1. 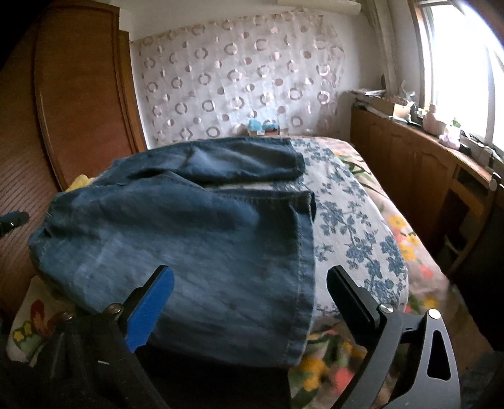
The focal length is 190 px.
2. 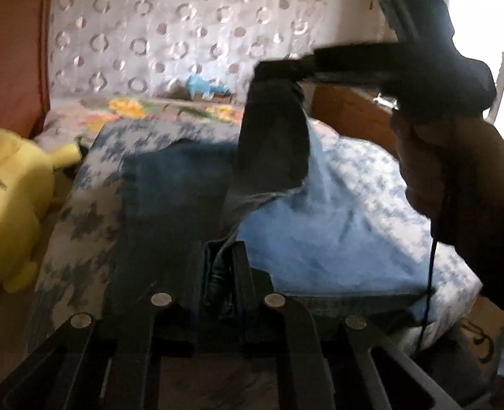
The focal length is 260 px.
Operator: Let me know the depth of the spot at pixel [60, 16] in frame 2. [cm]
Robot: Depth: 118.2 cm.
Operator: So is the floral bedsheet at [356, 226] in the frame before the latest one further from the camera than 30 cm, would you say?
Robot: no
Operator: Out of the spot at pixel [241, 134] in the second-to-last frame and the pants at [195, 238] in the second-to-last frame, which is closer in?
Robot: It looks like the pants at [195, 238] in the second-to-last frame is nearer.
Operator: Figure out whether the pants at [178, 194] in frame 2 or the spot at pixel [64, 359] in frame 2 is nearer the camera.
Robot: Closer: the spot at pixel [64, 359] in frame 2
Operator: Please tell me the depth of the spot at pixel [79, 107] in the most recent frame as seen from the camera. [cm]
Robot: 92.9 cm.
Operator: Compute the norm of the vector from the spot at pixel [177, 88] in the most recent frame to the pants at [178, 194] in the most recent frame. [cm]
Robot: Estimated: 197.2 cm.
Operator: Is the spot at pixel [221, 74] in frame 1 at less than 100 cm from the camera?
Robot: no
